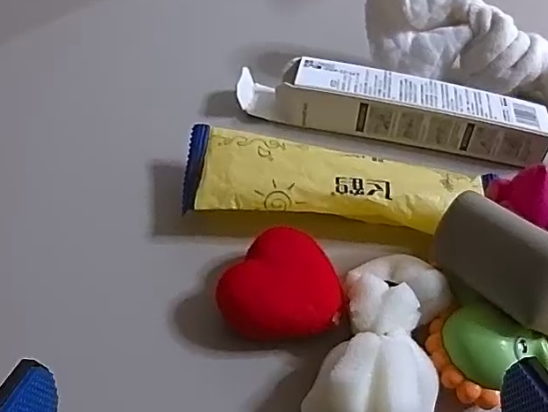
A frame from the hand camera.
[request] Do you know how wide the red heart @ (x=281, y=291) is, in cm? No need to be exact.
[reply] Maybe 5 cm.
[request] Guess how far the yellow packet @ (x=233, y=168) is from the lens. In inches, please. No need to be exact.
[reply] Around 9 in.
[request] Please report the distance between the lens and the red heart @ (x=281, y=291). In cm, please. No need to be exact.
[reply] About 20 cm.
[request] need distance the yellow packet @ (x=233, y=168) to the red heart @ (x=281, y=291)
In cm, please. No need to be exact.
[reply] It comes to 6 cm.
